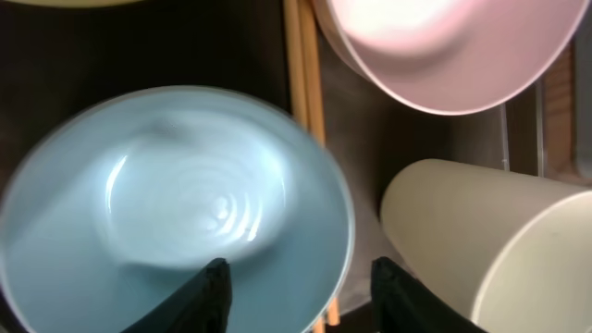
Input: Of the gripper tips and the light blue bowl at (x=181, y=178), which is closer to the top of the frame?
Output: The light blue bowl at (x=181, y=178) is nearer the top of the frame than the gripper tips.
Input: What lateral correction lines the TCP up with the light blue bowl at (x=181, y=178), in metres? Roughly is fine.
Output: Roughly 0.06 metres to the left for the light blue bowl at (x=181, y=178).
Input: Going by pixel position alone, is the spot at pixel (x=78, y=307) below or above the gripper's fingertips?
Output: In the shot, the spot at pixel (x=78, y=307) is below the gripper's fingertips.
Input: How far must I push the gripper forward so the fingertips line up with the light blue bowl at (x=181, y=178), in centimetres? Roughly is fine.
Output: Approximately 6 centimetres.
